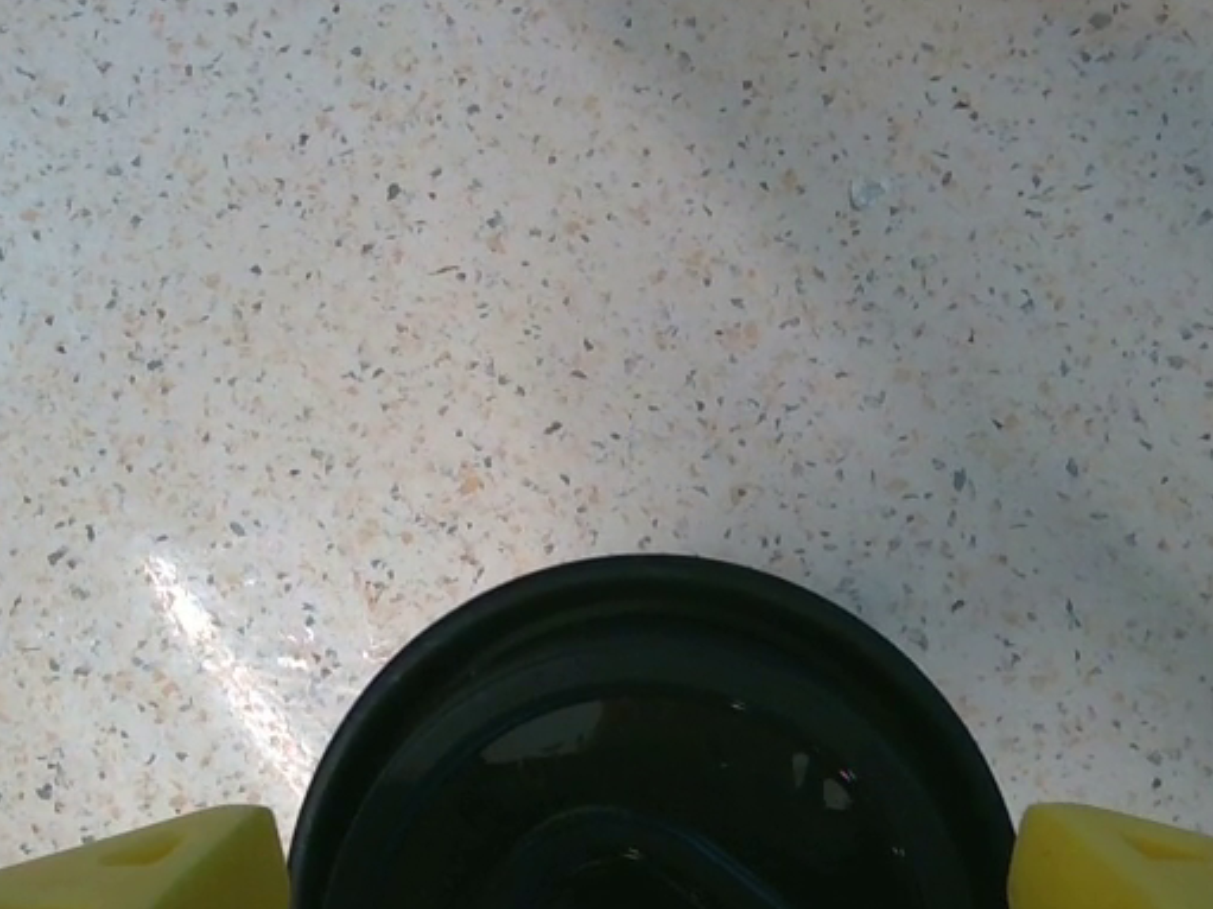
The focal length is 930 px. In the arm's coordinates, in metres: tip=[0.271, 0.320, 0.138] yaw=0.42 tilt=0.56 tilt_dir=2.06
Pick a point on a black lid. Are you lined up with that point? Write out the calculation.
Black lid: pixel (646, 810)
Spot straight below the gripper: (649, 832)
Offset right in the image ~ 0.000 m
Offset up in the image ~ 0.002 m
Image right, in the arm's axes = (cos(yaw), sin(yaw)) = (cos(0.42), sin(0.42)) = (0.913, 0.408)
Image up, in the arm's axes = (-sin(yaw), cos(yaw)) = (-0.408, 0.913)
Move = offset right * image right + offset up * image up = 0.000 * (0.913, 0.408) + 0.002 * (-0.408, 0.913) = (-0.001, 0.002) m
Target = tip + move = (0.271, 0.320) + (-0.001, 0.002) = (0.270, 0.322) m
Distance to move = sqrt((-0.001)**2 + 0.002**2) = 0.002 m
Lined up (within 0.02 m)? 0.002 < 0.02, so yes
